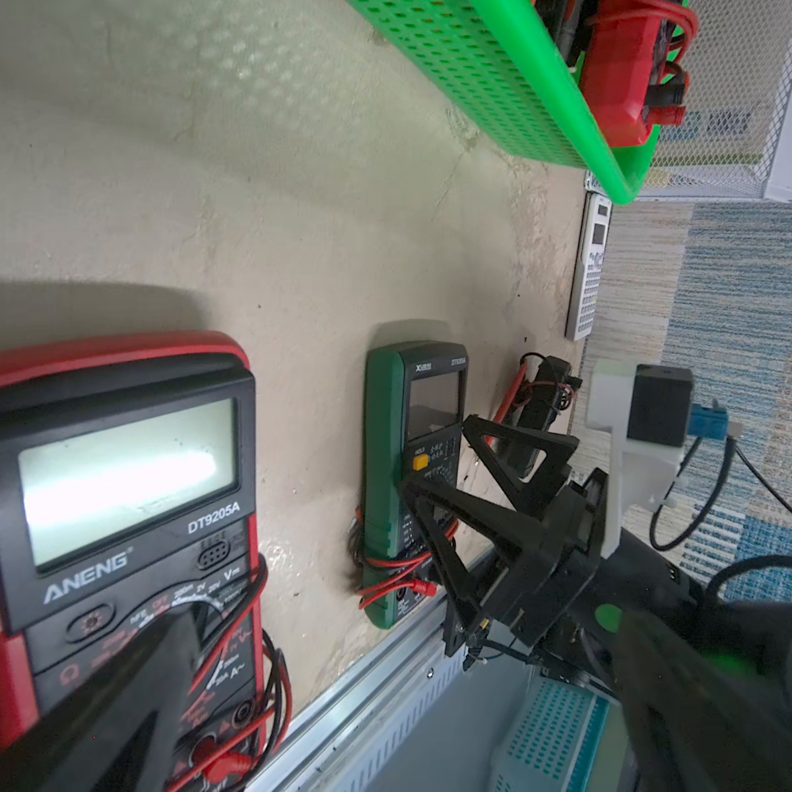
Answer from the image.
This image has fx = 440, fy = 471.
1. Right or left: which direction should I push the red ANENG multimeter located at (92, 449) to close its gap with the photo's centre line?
right
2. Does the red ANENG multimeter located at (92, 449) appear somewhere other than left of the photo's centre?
no
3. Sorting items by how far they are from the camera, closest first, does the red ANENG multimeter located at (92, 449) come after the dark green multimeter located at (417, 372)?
no
